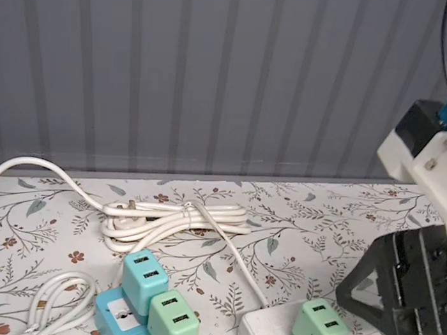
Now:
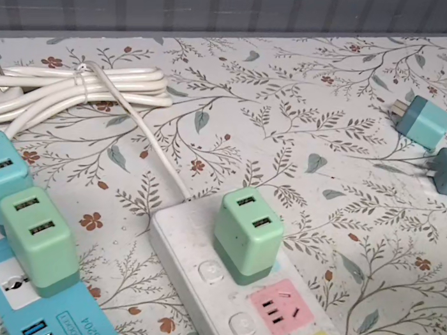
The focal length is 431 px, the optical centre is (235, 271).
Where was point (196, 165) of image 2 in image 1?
[270, 280]
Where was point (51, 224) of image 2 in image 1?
[186, 317]
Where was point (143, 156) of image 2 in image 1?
[229, 270]
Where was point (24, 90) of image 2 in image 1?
[148, 219]
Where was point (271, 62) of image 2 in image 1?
[325, 202]
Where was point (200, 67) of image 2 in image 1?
[270, 204]
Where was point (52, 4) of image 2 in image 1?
[161, 155]
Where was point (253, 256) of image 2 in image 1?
out of view
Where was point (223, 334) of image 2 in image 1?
out of view
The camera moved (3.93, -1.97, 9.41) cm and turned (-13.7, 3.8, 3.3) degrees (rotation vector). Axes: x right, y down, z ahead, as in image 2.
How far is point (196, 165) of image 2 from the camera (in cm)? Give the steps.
In image 1: (270, 280)
Lens distortion: small, but non-square pixels can throw off triangulation
Depth ≈ 38.8 cm
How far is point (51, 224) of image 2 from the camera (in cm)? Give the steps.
In image 1: (186, 317)
Lens distortion: small
With the camera's turn undone = (186, 317) rotated by (13.7, -3.8, -3.3) degrees = (156, 217)
Disparity in x = 156 − 51 = 105 px
Pixels from centre = 156 − 235 = -79 px
Depth = (focal length × move right − pixels from centre × move ahead) ÷ disparity = (431 × 3.93 − (-79) × 9.41) ÷ 105 = (1693.83 − (-743.39)) ÷ 105 = 2437.22 ÷ 105 = 23.2 cm
